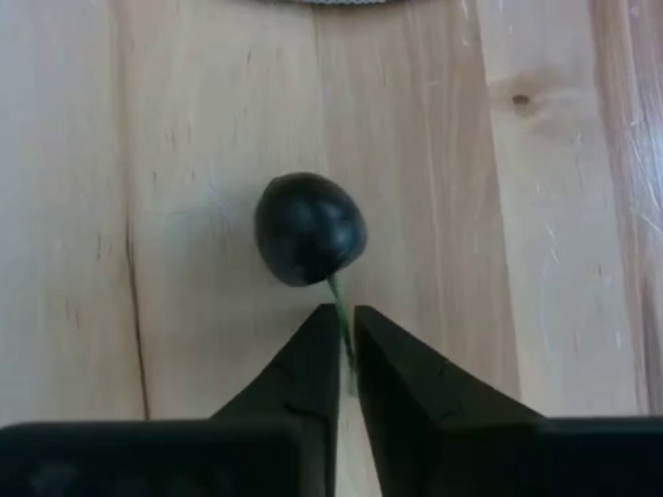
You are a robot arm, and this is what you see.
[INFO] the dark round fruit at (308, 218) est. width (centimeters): 2.4
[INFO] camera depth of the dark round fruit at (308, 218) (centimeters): 9.8
